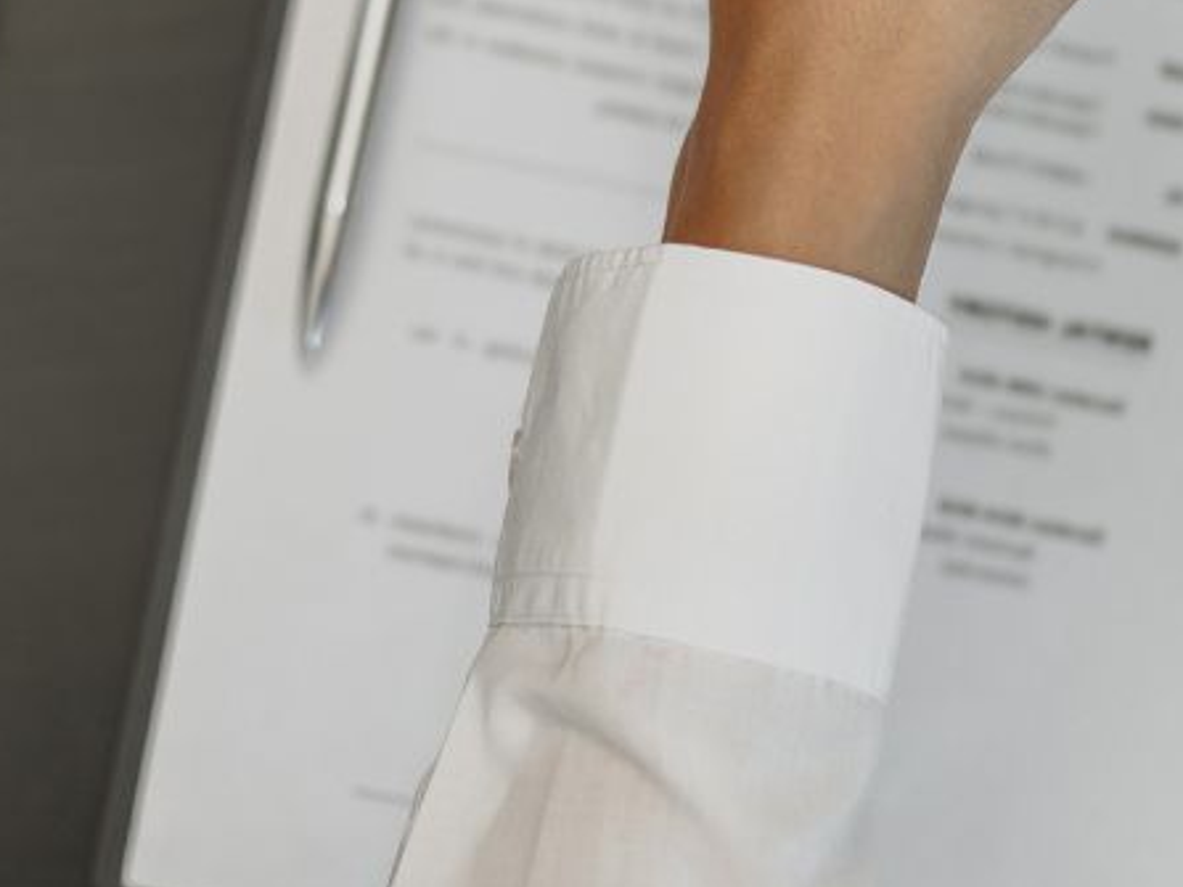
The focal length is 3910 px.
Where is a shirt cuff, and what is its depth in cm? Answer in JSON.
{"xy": [723, 459], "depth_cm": 68.0}
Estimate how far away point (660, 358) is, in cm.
68.5
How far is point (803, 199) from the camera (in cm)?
71.3
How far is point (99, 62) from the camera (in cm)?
78.7
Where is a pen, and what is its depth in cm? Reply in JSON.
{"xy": [374, 11], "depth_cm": 77.8}
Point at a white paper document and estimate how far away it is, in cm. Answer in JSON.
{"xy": [572, 160], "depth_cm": 78.9}
